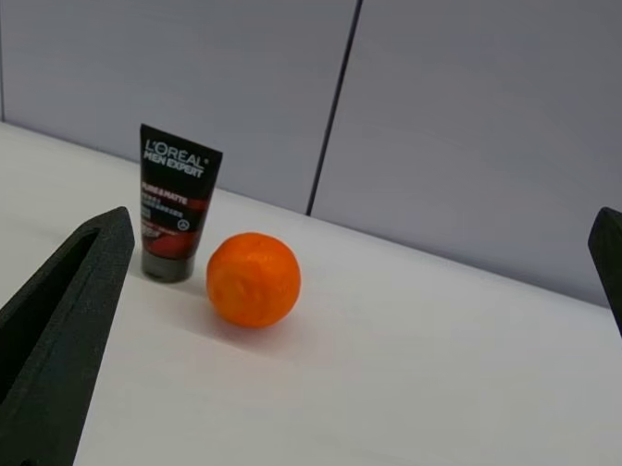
Input: Which way should the gripper drift, left or right, to bump into the tube?
Output: left
Input: The tube sits toward which compass direction, west or east, if this photo was taken with the camera level and looking north?
Output: west
